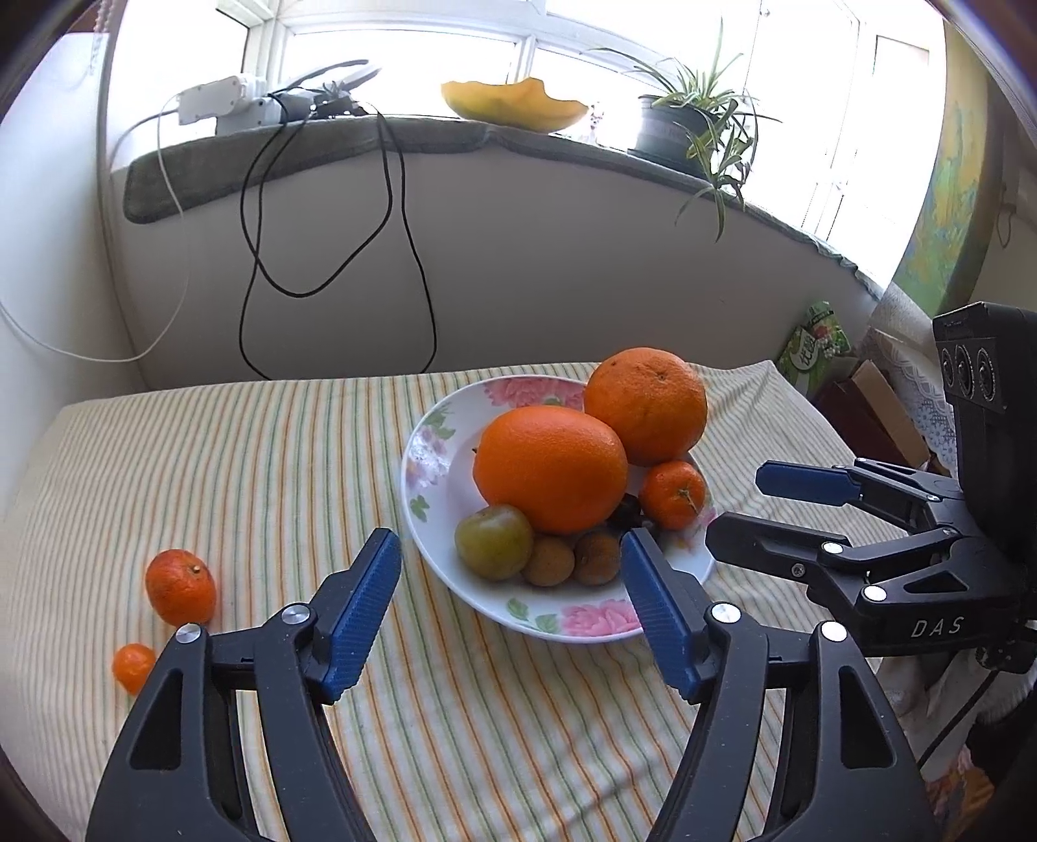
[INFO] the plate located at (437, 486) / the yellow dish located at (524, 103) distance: 38.8 cm
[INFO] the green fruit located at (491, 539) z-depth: 15.8 cm
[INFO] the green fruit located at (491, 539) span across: 3.2 cm
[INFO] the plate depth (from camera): 19.7 cm
